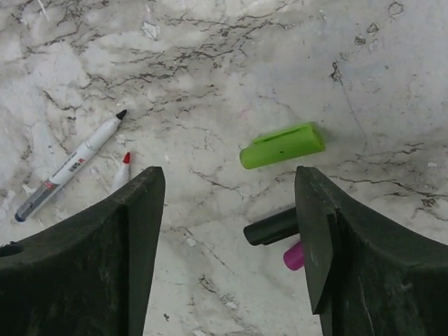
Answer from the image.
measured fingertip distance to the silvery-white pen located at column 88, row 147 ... 12.3 cm
